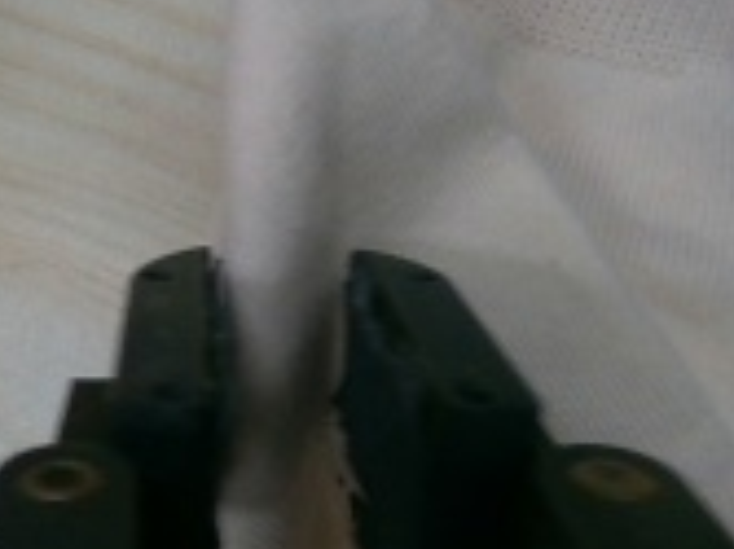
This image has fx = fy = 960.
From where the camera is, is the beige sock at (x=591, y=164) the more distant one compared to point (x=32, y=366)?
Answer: no
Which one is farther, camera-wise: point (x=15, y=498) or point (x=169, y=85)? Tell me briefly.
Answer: Farther: point (x=169, y=85)
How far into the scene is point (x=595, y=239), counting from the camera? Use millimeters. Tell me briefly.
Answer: Roughly 111 mm from the viewpoint.
